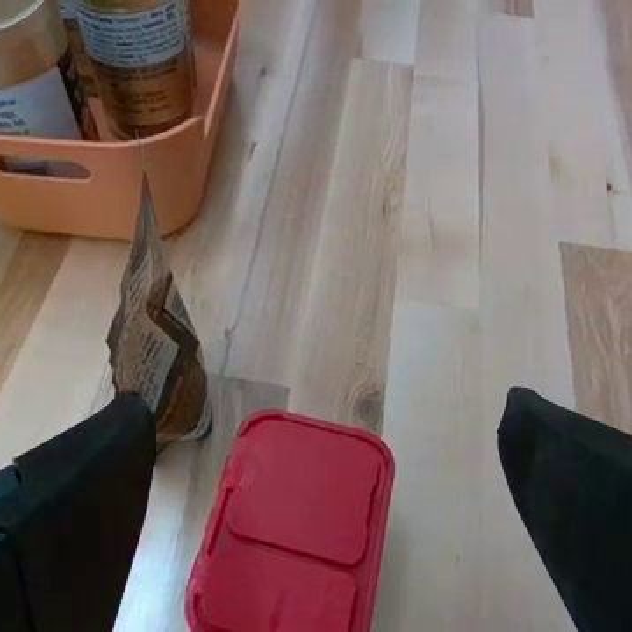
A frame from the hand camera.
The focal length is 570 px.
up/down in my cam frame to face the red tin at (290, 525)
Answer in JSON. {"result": "down"}
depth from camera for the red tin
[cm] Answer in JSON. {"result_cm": 15.5}
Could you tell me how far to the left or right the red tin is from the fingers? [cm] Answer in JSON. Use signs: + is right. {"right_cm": -0.6}
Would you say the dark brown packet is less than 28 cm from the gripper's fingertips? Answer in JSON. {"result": true}
